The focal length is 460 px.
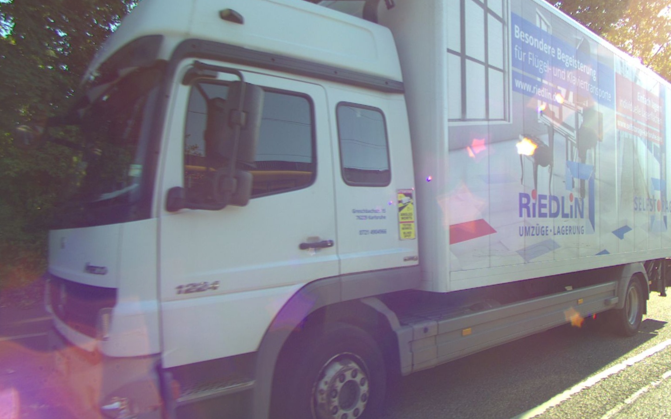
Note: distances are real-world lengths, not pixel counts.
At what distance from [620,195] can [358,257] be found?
4.47 metres

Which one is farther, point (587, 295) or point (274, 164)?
point (587, 295)

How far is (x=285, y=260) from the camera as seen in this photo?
2787mm

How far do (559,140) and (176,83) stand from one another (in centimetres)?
394

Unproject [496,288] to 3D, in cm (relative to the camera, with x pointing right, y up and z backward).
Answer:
(191, -90, -542)

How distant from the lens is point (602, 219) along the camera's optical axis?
216 inches

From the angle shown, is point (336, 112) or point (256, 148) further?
point (336, 112)

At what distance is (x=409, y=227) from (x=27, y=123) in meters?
3.01

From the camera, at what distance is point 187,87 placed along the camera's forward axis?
2544mm

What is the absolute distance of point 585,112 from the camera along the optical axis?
5.22 meters

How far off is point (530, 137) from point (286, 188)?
278 cm

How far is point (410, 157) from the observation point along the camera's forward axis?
3.58m

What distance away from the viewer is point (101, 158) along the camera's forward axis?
411 cm

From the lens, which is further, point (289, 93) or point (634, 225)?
point (634, 225)

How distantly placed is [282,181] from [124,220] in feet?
2.97

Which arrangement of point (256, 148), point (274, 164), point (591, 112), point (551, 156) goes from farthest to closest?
point (591, 112) > point (551, 156) > point (274, 164) > point (256, 148)

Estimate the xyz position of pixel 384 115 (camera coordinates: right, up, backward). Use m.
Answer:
(0.36, 0.67, -3.46)

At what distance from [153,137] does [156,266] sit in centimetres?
63

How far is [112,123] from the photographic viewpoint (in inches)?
160

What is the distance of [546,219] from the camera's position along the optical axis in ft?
14.9

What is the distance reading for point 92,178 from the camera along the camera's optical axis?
4.12 metres

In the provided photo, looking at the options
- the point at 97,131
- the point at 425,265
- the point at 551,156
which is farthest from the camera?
the point at 551,156

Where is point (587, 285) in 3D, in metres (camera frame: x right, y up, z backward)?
(2.98, -0.87, -5.39)
